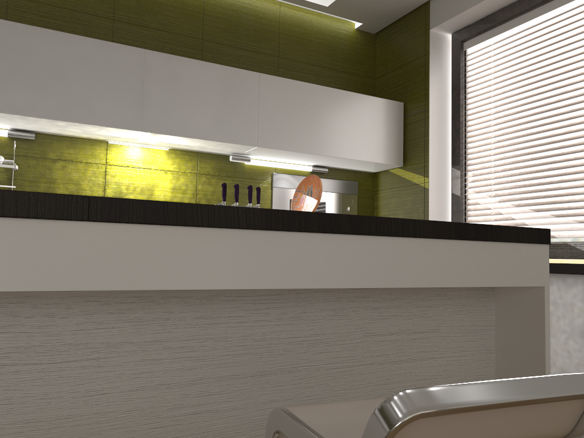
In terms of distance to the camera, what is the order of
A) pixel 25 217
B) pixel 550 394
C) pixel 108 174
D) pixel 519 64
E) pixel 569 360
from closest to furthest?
pixel 550 394, pixel 25 217, pixel 569 360, pixel 108 174, pixel 519 64

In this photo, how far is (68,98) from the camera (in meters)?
2.42

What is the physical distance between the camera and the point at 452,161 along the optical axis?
10.5ft

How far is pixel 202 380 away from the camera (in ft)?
4.42

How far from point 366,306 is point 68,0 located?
236cm

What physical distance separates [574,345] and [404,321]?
1100 mm

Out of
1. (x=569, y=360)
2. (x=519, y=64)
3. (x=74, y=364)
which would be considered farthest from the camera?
(x=519, y=64)

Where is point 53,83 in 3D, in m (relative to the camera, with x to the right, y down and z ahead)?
(-1.13, -0.64, 2.39)

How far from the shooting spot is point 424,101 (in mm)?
3230

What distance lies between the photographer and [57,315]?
3.92 feet

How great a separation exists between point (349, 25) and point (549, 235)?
2.43 meters

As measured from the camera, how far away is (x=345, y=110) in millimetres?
3164

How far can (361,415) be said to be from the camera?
898 mm

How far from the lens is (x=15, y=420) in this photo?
3.75ft

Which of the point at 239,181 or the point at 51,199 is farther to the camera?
the point at 239,181

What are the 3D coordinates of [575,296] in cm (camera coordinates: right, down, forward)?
(128, 35, 228)

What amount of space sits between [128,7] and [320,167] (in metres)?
1.51

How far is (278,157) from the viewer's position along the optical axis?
315 cm

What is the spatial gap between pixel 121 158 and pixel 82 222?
6.26 feet

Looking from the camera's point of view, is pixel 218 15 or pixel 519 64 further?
pixel 519 64

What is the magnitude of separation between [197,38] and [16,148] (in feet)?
4.01

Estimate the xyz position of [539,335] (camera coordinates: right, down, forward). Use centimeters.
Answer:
(84, 39, 171)

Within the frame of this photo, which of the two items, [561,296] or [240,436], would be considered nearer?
[240,436]
